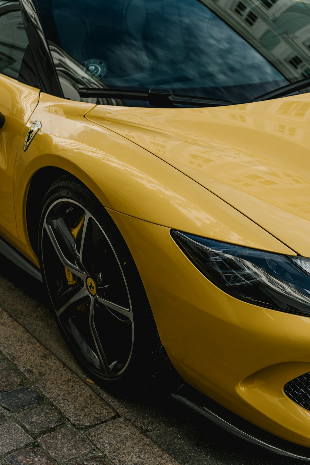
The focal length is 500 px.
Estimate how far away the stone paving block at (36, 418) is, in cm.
187.9
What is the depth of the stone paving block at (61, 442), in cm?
176.7
